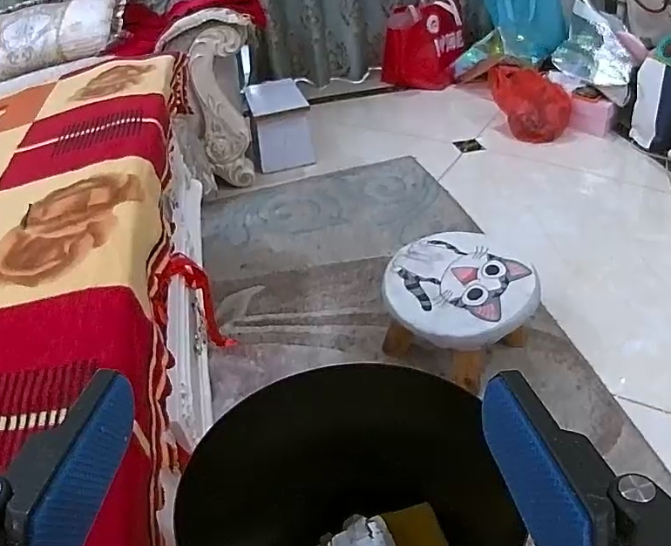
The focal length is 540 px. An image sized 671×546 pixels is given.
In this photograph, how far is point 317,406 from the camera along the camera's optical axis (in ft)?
1.174

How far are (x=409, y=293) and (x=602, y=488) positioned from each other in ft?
2.633

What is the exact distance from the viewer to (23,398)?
326 mm

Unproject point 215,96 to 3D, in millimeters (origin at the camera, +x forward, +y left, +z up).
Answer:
(1368, 320, 473)

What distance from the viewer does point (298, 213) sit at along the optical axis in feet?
4.568

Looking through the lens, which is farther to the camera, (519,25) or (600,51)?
(519,25)

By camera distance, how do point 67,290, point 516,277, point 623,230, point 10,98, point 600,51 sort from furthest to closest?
point 600,51, point 623,230, point 10,98, point 516,277, point 67,290

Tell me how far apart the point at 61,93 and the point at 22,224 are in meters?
0.532

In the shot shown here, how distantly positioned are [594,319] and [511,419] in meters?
1.030

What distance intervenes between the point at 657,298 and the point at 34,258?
1.150 metres

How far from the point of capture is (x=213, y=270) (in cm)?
122.9

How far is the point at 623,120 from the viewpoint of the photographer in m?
1.625

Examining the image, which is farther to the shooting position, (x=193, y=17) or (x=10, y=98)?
(x=193, y=17)

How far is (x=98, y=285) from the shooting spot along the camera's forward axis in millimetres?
423

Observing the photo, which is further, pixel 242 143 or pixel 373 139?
pixel 373 139

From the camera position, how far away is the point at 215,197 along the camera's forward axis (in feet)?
4.917

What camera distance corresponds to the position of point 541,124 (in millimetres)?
1621

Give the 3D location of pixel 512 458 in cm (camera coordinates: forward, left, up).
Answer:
(10.1, -3.6, -3.8)

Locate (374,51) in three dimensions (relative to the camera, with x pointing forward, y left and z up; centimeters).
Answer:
(218.6, -17.7, 95.4)

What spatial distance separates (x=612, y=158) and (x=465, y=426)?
149.9 centimetres

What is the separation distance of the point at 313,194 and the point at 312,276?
0.365 m

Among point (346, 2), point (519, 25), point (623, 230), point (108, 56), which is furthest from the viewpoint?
point (346, 2)

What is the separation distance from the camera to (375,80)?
2.206m
